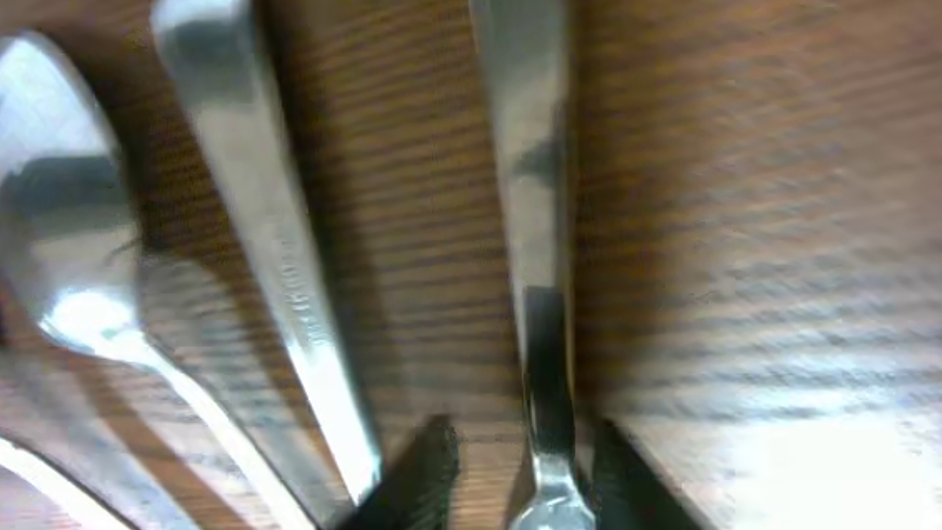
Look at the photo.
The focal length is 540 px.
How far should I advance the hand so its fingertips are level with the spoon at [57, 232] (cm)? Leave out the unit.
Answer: 2.4
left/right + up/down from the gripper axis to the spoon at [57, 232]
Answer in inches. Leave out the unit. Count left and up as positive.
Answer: 3.6, 1.2
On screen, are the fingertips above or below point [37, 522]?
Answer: above
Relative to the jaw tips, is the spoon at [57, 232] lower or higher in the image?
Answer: higher
